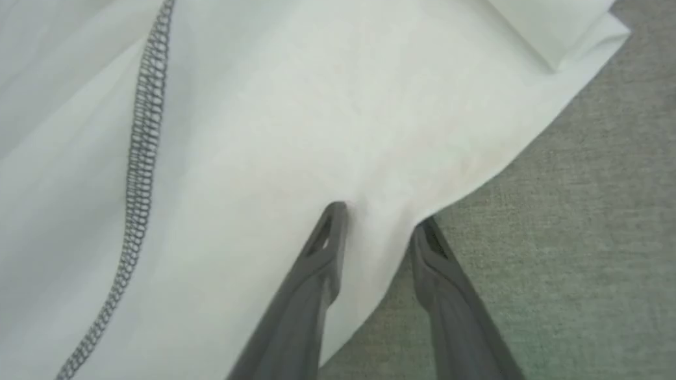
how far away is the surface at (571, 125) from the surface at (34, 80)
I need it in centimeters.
It's about 22.1 centimeters.
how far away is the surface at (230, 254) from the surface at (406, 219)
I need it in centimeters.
It's about 6.7 centimeters.
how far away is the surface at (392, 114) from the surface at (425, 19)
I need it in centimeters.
It's about 3.6 centimeters.
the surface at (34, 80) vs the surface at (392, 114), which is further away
The surface at (34, 80) is more distant.
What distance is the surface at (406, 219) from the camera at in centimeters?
The depth is 10.0 centimeters.
